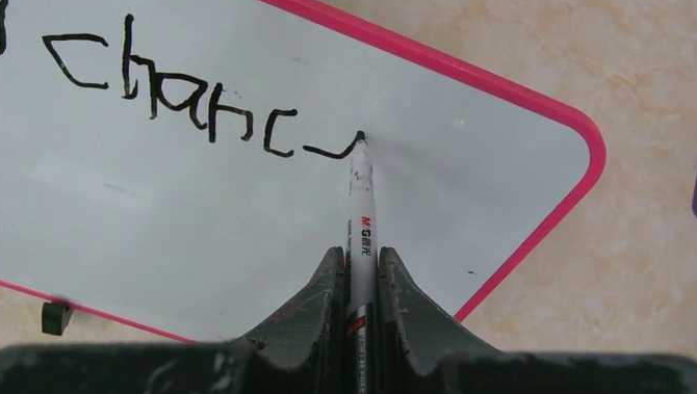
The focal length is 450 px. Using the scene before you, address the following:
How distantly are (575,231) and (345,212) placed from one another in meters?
0.277

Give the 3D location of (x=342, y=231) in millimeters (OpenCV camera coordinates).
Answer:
(-2, 17, 224)

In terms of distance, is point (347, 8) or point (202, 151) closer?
point (202, 151)

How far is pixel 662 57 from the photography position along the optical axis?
397 mm

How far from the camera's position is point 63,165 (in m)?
0.232

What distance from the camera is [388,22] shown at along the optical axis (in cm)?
37.9

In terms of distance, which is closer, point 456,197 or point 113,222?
point 456,197

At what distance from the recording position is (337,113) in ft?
0.582

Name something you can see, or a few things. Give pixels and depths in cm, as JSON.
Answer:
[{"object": "white marker", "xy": [363, 221], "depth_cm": 13.9}, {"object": "whiteboard", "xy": [198, 202], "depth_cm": 23.1}]

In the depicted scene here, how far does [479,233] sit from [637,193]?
28.4cm

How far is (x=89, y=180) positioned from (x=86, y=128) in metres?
0.036

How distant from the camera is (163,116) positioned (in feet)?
0.646

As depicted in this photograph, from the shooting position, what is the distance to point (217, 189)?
0.221 m

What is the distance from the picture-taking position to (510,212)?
0.636ft

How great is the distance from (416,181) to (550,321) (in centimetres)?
28.1

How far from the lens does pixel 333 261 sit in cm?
11.8

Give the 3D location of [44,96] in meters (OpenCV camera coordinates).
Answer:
(-0.132, -0.044, 0.202)

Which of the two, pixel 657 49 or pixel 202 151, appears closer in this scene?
pixel 202 151
